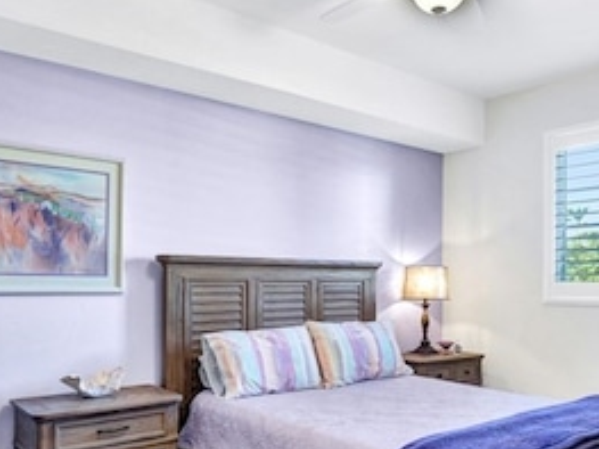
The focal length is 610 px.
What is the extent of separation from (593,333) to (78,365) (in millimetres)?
3274

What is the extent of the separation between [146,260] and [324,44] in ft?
5.60

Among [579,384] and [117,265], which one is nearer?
[117,265]

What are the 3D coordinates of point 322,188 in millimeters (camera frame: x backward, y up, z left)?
(-4435, 234, -178)

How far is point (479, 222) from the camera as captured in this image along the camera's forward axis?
489 centimetres

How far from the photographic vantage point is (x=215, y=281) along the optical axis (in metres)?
3.72

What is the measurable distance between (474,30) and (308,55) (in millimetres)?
984

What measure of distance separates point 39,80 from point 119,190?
0.65m

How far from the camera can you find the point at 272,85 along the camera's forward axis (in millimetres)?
3676

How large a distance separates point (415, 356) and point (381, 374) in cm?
62

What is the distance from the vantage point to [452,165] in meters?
5.19

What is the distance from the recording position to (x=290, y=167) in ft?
14.0

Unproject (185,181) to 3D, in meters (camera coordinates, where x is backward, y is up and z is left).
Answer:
(-3.76, 0.23, 0.67)

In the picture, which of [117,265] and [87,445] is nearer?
[87,445]

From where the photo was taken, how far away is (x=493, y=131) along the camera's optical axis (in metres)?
4.85

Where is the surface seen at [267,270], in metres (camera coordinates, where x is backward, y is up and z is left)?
(-3.95, -0.32, 0.19)

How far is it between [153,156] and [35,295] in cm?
103

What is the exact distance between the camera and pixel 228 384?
10.6 ft

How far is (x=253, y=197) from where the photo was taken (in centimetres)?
405

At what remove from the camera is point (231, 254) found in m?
3.90

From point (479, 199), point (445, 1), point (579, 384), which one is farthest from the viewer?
point (479, 199)

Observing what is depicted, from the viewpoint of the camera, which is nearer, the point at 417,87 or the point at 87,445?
the point at 87,445

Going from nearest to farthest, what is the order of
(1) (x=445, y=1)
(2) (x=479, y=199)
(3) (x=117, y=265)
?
(1) (x=445, y=1) → (3) (x=117, y=265) → (2) (x=479, y=199)
